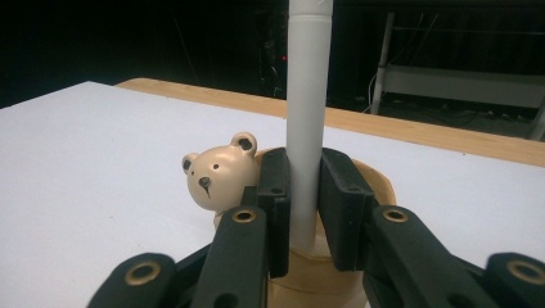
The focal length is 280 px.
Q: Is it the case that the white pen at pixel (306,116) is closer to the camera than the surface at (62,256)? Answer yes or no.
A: yes
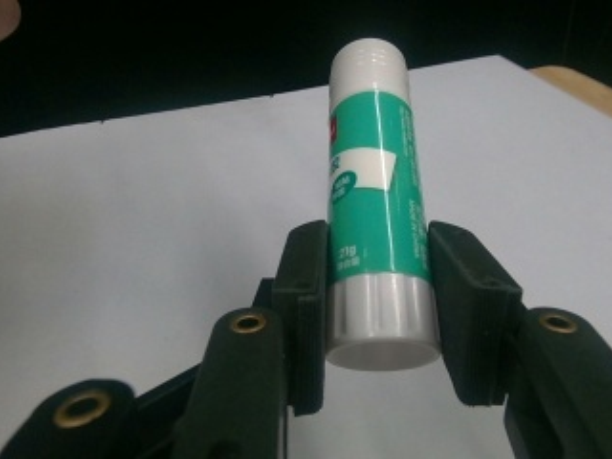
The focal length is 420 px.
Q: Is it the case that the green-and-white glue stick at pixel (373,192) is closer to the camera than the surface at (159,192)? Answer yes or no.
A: yes
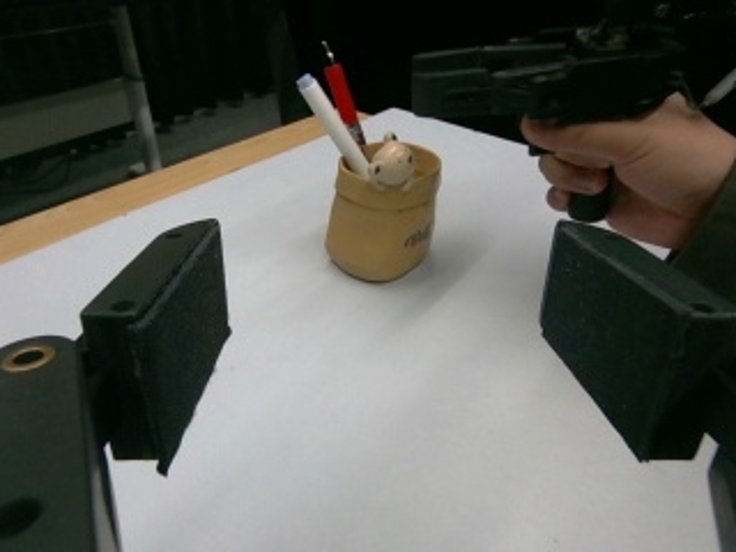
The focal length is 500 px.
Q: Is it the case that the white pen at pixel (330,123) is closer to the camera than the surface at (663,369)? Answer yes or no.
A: no
